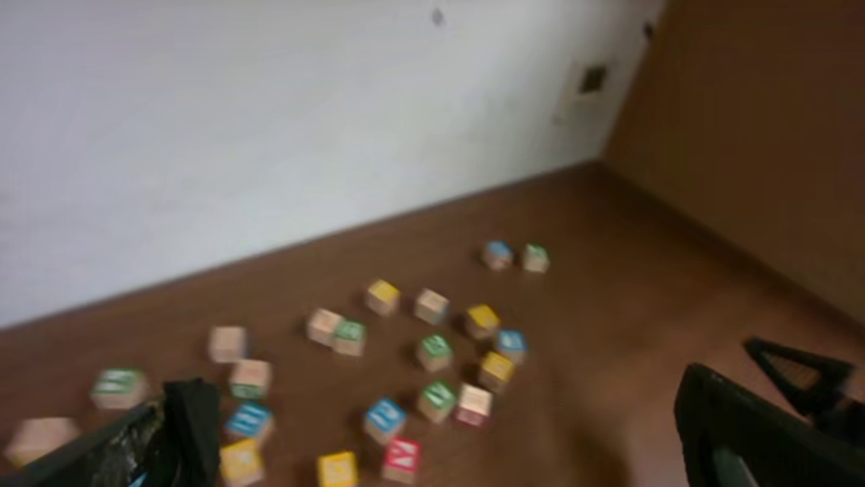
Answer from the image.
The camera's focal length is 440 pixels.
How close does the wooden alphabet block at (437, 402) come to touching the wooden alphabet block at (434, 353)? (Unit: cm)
3.7 cm
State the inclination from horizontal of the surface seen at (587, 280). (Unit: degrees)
0°
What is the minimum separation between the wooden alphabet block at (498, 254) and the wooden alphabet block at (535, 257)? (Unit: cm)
2.2 cm
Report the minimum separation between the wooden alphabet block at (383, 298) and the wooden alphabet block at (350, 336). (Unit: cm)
3.9 cm
